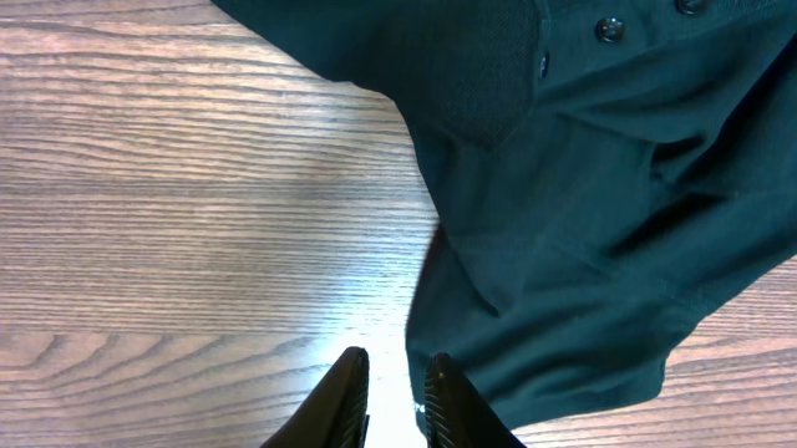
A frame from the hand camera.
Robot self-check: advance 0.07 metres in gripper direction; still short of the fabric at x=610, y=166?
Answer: yes
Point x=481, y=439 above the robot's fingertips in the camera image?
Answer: no
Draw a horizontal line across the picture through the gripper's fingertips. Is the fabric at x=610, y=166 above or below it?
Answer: above
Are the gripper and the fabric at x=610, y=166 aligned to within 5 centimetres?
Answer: no
